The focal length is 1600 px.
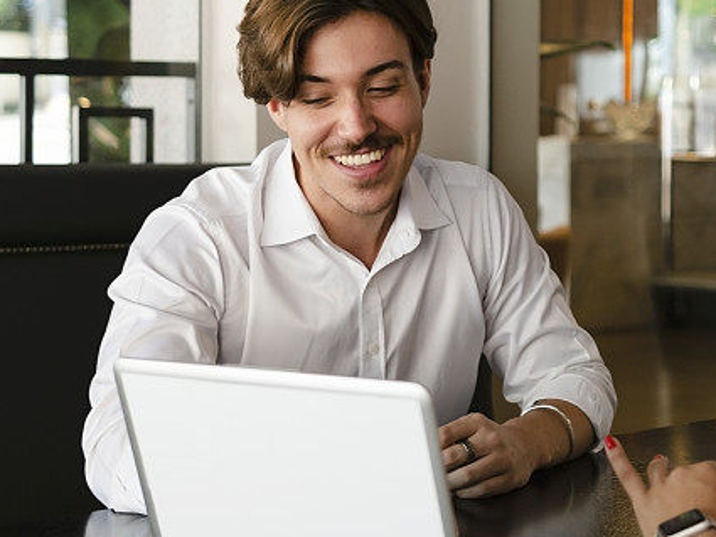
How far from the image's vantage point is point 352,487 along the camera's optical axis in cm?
124

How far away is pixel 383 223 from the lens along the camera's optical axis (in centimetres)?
228

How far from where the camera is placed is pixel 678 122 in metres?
3.56

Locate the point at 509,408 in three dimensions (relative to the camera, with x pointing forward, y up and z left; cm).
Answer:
(365, -32, -35)

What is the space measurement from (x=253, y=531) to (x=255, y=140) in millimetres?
1911

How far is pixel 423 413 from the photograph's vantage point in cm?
118

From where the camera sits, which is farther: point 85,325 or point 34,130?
point 34,130

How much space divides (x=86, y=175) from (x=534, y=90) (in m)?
1.41

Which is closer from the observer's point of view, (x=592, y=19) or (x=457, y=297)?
(x=457, y=297)

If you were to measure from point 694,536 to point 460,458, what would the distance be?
1.79ft

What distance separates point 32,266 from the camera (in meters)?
2.50

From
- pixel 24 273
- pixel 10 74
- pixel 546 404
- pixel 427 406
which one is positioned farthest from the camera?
pixel 10 74

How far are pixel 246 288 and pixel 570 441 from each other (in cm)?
49

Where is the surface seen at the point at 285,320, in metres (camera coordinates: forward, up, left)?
(2.17, -0.07, 0.10)

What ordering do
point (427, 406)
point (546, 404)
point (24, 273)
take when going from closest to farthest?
point (427, 406), point (546, 404), point (24, 273)

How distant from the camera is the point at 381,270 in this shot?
7.35ft

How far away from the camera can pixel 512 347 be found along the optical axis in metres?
2.35

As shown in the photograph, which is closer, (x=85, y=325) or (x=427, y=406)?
(x=427, y=406)

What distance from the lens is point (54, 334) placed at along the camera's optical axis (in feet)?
8.27

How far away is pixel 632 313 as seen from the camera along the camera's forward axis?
371 cm

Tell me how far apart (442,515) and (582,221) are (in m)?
2.56

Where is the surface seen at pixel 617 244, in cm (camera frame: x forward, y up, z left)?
(369, 6, -60)

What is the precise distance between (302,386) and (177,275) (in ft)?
2.85
